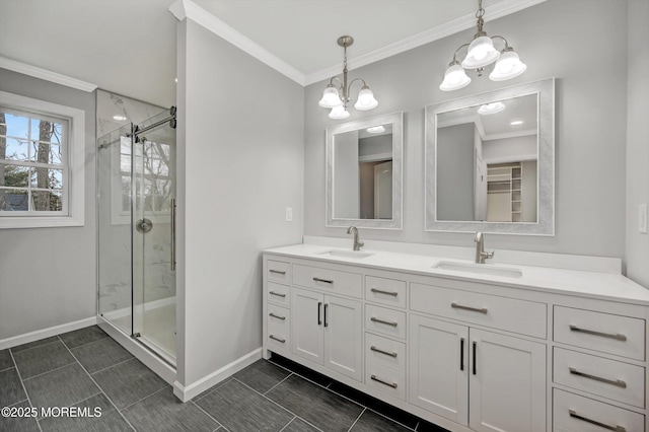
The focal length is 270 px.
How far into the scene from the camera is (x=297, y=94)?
2682mm

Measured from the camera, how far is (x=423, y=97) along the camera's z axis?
2084mm

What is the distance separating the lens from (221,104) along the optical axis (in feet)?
6.54

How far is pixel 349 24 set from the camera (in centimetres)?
194

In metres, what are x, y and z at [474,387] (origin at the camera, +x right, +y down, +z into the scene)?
(0.74, 0.86, 1.36)

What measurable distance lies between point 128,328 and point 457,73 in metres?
3.28

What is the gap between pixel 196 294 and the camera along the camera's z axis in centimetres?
184

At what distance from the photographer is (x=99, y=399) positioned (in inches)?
69.6

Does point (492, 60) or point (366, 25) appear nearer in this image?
point (492, 60)

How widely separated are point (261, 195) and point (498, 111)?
1.83m

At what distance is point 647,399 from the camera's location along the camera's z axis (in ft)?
3.39

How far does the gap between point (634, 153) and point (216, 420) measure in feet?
8.68

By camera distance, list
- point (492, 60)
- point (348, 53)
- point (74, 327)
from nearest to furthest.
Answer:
point (492, 60) → point (348, 53) → point (74, 327)

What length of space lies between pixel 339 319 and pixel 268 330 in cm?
72

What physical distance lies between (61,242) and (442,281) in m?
3.43

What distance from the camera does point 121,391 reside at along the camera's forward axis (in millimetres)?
1829

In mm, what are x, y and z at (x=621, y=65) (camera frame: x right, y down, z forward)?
(1577, -801, 1455)

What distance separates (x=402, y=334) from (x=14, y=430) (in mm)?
2212

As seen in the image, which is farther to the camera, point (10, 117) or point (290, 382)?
point (10, 117)

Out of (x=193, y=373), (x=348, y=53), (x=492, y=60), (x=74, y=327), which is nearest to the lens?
(x=492, y=60)

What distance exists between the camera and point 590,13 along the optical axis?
1527 millimetres

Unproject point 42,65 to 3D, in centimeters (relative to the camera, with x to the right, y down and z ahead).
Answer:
(-251, -134, 244)

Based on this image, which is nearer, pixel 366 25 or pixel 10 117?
pixel 366 25
